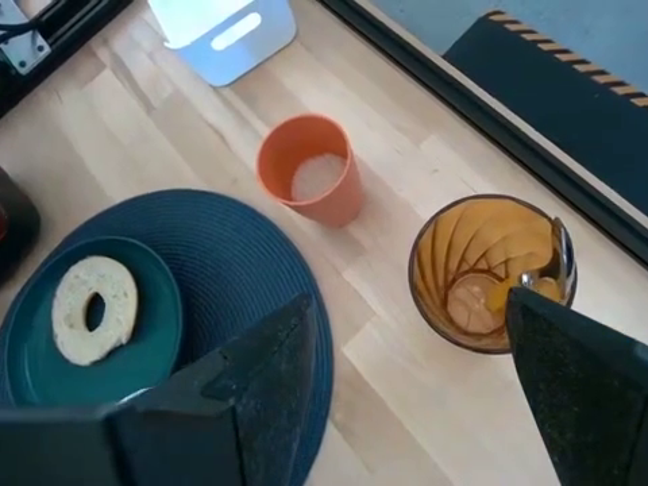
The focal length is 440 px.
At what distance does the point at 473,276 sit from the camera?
38.3 cm

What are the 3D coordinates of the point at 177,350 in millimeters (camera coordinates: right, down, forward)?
(-137, 101, 430)

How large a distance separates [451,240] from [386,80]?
0.822 ft

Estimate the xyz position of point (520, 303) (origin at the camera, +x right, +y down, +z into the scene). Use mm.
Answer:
(43, 13, 92)

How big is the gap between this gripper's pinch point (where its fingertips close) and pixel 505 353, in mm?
146

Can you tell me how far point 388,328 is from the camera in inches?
15.80

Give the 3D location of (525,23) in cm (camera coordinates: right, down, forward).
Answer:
(61.8, -67.2, 129.1)

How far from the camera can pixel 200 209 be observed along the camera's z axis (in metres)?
0.491

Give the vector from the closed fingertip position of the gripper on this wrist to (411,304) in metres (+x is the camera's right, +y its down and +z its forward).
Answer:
(0.060, 0.038, 0.293)

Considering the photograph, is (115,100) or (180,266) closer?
(180,266)

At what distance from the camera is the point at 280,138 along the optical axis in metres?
0.381

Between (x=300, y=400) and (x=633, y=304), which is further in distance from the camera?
(x=633, y=304)

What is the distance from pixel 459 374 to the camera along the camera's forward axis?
37.2cm

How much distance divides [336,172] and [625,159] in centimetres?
102.2

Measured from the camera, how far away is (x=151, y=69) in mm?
578

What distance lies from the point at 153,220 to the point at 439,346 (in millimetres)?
335

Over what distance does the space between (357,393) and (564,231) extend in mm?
246

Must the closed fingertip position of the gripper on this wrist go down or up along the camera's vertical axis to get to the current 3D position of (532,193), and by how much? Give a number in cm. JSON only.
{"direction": "up", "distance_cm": 6.5}

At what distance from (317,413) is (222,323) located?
5.12 inches

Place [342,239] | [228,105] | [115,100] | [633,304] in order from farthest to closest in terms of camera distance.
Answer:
[115,100], [228,105], [342,239], [633,304]

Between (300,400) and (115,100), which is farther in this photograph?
(115,100)

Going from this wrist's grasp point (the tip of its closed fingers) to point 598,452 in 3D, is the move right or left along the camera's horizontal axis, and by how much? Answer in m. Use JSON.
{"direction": "right", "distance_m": 0.023}

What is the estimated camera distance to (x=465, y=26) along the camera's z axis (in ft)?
4.421

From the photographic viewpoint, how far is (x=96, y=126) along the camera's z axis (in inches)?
22.76

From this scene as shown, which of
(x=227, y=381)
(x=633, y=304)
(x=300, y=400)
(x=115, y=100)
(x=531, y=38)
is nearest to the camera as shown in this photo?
(x=227, y=381)

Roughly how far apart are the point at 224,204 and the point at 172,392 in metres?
0.433

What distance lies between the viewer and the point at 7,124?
0.626 m
